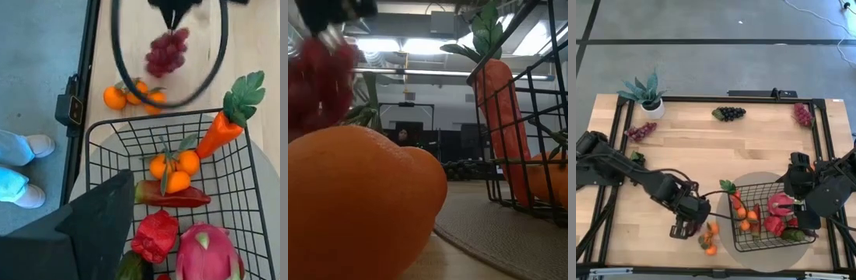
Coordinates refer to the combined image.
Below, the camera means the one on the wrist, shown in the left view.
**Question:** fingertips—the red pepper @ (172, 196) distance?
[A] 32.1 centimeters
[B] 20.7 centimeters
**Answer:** [A] 32.1 centimeters

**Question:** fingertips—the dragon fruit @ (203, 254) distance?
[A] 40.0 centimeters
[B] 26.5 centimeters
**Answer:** [B] 26.5 centimeters

